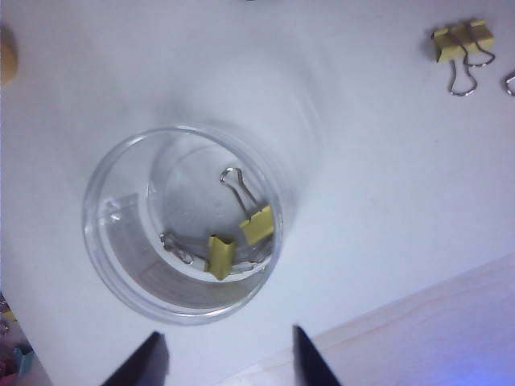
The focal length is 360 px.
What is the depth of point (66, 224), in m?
0.258
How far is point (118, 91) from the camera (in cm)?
23.4
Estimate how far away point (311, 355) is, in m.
0.082
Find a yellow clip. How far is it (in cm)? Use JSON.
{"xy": [219, 265], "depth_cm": 23.2}
